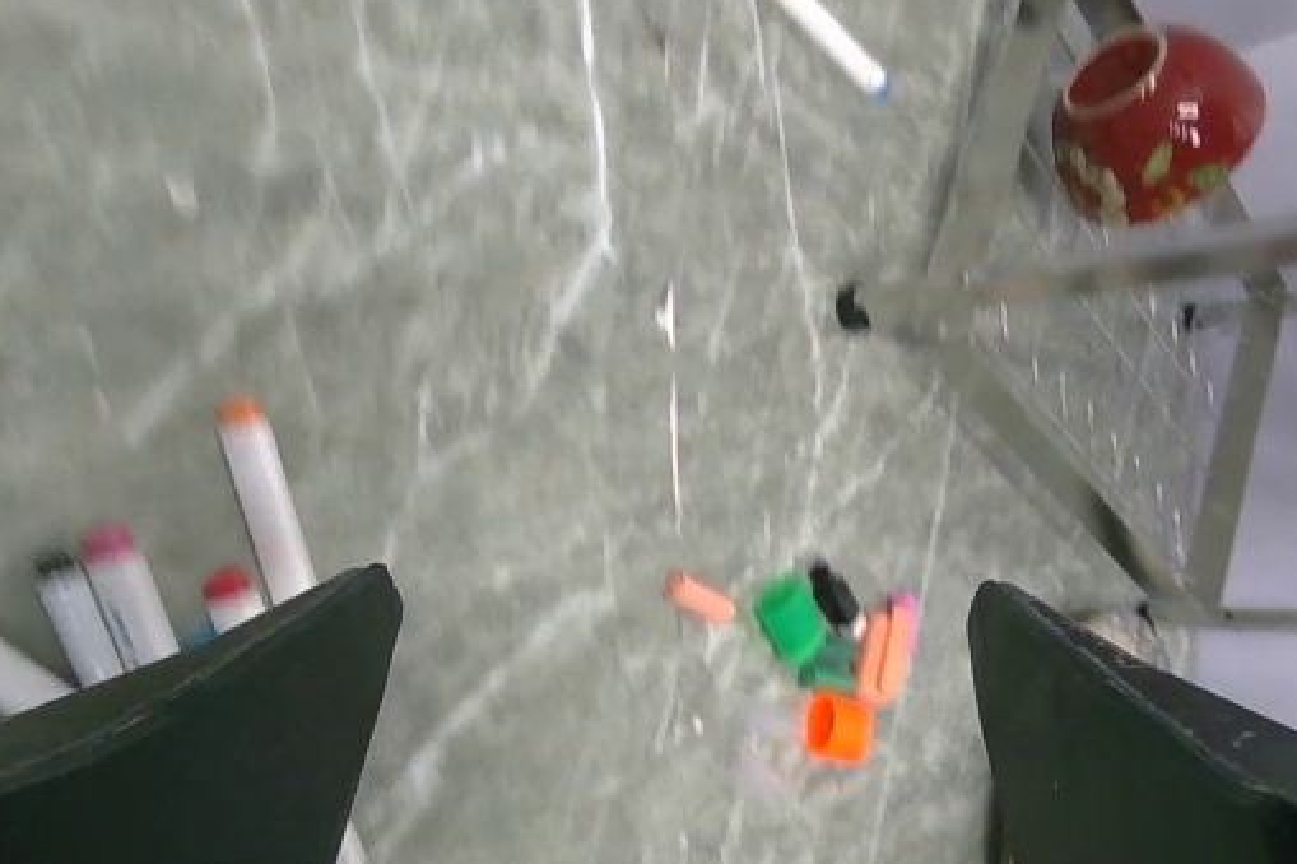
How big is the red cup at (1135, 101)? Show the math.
True size ≈ 10.2 cm
Endpoints: (1096, 49), (1207, 196)
Size in pixels = √((1207 - 1096)² + (196 - 49)²) = 184 px
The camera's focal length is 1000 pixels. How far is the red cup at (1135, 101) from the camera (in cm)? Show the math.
Distance from the camera = focal length · true size / size in pixels = 1000 · 10.2 / 184 = 55.4 cm
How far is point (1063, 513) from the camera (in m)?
0.642
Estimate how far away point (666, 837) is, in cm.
38.3
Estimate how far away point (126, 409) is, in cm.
25.1
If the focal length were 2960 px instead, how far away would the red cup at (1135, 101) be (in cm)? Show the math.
Distance from the camera = focal length · true size / size in pixels = 2960 · 10.2 / 184 = 164.1 cm
